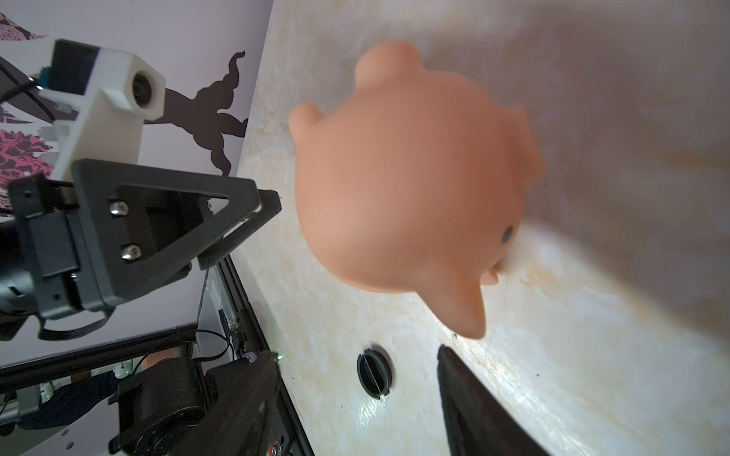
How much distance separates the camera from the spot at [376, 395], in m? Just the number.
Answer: 0.209
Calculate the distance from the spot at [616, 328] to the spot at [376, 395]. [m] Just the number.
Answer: 0.164
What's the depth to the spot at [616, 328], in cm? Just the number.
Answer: 11.7
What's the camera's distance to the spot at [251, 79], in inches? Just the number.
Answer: 18.0
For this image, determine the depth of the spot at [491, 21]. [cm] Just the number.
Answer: 15.7
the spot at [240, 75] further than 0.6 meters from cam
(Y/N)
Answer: N
